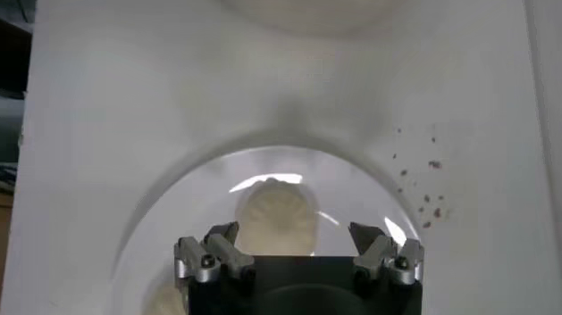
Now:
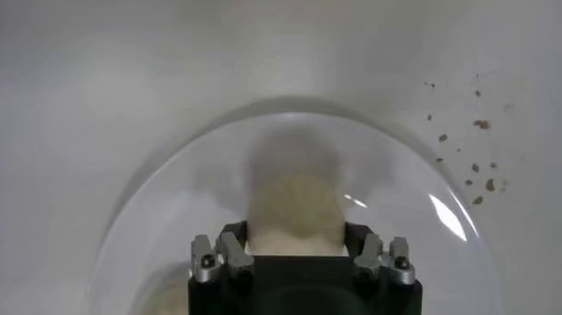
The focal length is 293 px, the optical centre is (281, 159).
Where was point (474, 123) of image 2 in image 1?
[429, 163]
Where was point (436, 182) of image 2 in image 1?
[393, 208]
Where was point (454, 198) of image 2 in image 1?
[408, 222]
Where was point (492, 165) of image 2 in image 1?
[440, 197]
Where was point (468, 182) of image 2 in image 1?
[421, 210]
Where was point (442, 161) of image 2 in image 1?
[402, 191]
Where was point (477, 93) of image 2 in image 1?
[433, 139]
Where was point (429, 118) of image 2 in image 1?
[394, 156]
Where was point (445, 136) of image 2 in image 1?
[405, 172]
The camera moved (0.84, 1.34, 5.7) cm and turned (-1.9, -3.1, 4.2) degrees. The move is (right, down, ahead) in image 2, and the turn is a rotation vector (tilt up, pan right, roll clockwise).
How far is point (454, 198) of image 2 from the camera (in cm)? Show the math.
Match in image 1: (408, 222)
Lens distortion: small
Corrected for the turn = (408, 222) rotated by (1.9, 3.1, -4.2) degrees = (430, 203)
Disparity in x = 430 - 454 = -24 px
Pixels from centre = 430 - 281 = 149 px
Depth = (focal length · move right - pixels from centre · move ahead) / disparity = (293 · 0.84 - 149 · 5.7) / (-24) = (246.12 - 849.3) / (-24) = -603.18 / (-24) = 25.1 cm
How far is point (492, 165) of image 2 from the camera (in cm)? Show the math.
Match in image 1: (440, 197)
Lens distortion: small
Corrected for the turn = (440, 197) rotated by (1.9, 3.1, -4.2) degrees = (463, 176)
Disparity in x = 463 - 492 = -29 px
Pixels from centre = 463 - 281 = 182 px
Depth = (focal length · move right - pixels from centre · move ahead) / disparity = (293 · 0.84 - 182 · 5.7) / (-29) = (246.12 - 1037.4) / (-29) = -791.28 / (-29) = 27.3 cm
